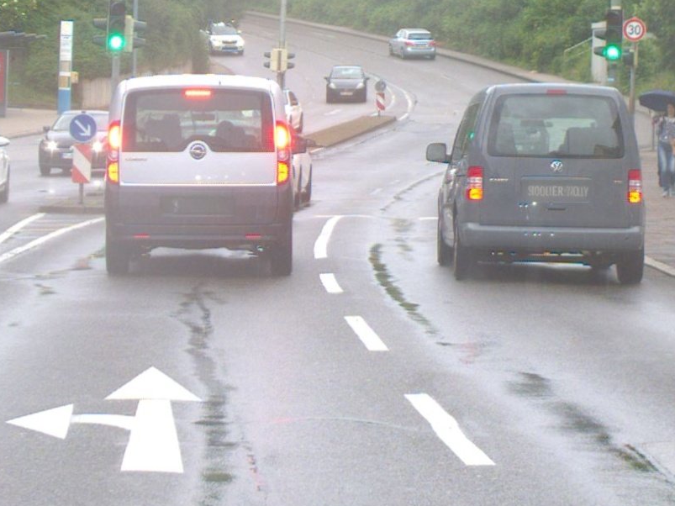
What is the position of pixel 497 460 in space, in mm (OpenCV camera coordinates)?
(703, 904, 12760)

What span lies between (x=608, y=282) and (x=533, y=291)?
1.65 meters

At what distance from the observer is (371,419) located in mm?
14402

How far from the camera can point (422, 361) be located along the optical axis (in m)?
17.8

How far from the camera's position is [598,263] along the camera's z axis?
26.3 m

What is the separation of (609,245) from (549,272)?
2072 millimetres

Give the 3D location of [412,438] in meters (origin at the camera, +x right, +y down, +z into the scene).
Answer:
(0.35, 0.87, 13.63)

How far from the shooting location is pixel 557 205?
25.6 m

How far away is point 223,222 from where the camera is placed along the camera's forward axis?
26.1 m

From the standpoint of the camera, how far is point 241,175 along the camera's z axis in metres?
26.2

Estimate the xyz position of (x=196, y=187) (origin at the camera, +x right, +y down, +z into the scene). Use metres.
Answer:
(-1.28, -0.58, 26.11)

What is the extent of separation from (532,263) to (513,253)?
199mm

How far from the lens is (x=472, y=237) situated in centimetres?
2898

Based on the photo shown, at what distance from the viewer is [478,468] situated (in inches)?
492

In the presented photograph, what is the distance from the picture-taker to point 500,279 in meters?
25.7
